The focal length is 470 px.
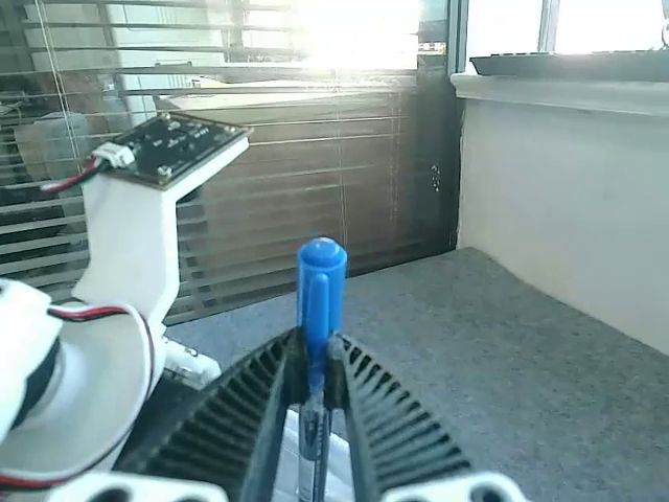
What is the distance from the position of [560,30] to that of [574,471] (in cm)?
55.2

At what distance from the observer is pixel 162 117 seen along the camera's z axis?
15.6 cm

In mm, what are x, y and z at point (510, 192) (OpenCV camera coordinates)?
(220, -79, 637)

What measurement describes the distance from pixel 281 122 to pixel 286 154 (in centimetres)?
4.2

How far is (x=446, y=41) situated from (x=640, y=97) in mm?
313

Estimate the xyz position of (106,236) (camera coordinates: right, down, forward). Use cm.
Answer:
(-7.3, -0.4, 14.4)

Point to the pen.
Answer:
(319,283)

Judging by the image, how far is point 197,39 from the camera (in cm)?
55.8

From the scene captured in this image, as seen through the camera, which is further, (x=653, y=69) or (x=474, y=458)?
(x=653, y=69)

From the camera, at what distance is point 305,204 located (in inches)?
26.75

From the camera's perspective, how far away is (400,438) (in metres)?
0.09

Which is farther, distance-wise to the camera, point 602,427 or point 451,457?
point 602,427

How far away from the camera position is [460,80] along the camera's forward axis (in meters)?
0.64

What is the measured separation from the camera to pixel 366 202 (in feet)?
2.34

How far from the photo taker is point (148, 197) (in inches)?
5.16

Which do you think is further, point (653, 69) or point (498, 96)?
point (498, 96)

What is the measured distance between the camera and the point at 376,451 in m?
0.08

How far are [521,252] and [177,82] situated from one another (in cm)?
49.2
